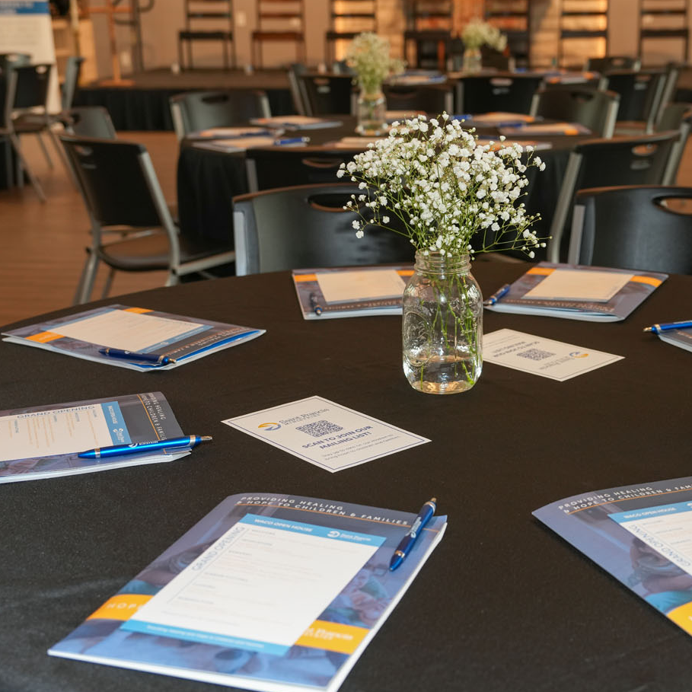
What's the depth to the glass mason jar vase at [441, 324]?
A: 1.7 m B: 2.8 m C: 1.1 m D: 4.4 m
A
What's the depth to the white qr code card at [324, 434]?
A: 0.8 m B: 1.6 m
B
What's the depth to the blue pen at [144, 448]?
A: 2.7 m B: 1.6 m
B
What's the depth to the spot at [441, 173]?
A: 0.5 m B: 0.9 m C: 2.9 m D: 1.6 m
D
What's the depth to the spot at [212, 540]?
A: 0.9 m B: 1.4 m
B
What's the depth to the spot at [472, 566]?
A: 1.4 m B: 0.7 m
A
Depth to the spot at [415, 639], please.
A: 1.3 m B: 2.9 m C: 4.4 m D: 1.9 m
A
